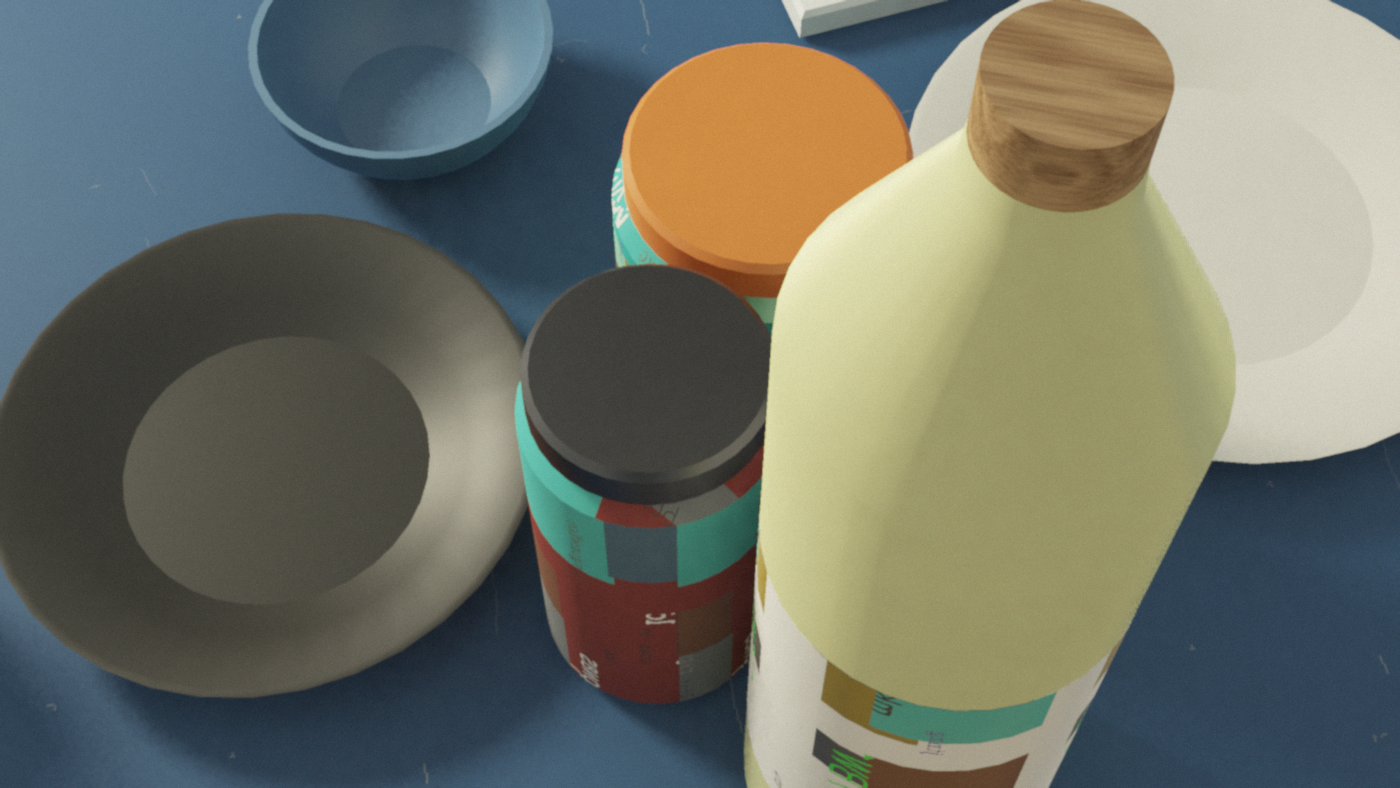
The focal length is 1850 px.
From the camera, how far is the bottle at (982, 428)?
31.8 cm
Which is at a greater distance from the camera, the plate at (261, 455) or the surface at (544, 339)?
The plate at (261, 455)
Please determine how far apart the surface at (544, 339) and the bottle at (982, 428) are.
16.6 cm
Guess how far the surface at (89, 140) is from the lens.
67.1 cm
